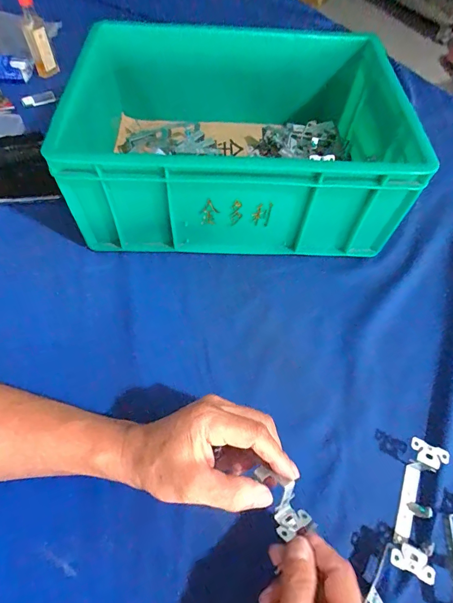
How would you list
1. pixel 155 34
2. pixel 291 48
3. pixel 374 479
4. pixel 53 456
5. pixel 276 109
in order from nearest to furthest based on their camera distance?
pixel 53 456 → pixel 374 479 → pixel 155 34 → pixel 291 48 → pixel 276 109

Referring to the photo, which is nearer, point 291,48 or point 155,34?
point 155,34

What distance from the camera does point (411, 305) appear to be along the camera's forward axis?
43.0 centimetres

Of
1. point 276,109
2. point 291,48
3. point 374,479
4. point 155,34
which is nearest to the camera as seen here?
point 374,479

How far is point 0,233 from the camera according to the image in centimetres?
47.1

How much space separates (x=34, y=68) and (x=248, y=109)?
0.406 m

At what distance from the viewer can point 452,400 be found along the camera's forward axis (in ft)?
1.214

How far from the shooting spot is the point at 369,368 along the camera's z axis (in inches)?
15.30

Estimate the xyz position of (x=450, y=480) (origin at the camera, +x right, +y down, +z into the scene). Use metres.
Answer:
(0.209, 0.168, 0.329)

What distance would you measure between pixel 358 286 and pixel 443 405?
0.526ft

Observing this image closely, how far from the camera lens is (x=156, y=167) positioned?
13.74 inches

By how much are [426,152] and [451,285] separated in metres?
0.174

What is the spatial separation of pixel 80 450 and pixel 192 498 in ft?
0.324

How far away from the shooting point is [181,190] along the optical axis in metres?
0.375

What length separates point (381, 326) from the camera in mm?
415

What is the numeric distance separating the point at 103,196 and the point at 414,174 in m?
0.325

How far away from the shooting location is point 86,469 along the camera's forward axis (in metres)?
0.293

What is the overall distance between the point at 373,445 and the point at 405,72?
0.713 m

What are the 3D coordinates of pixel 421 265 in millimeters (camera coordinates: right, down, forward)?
(258, -48, 465)

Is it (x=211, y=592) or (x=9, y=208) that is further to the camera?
(x=9, y=208)

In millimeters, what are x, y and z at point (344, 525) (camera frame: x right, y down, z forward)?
(104, 198, 311)

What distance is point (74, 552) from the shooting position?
12.28 inches

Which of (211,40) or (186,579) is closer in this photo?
(186,579)
